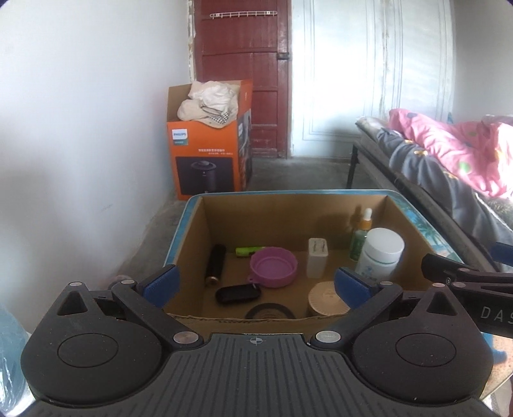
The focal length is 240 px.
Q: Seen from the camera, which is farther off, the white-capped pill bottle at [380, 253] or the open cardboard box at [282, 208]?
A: the open cardboard box
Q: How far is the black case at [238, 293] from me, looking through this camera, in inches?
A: 12.8 inches
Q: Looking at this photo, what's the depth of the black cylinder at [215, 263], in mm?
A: 373 millimetres
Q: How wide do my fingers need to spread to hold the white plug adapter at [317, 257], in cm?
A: 2.9 centimetres
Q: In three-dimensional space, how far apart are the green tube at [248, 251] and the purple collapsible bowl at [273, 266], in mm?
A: 52 millimetres
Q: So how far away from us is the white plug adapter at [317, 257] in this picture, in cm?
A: 33.5 centimetres
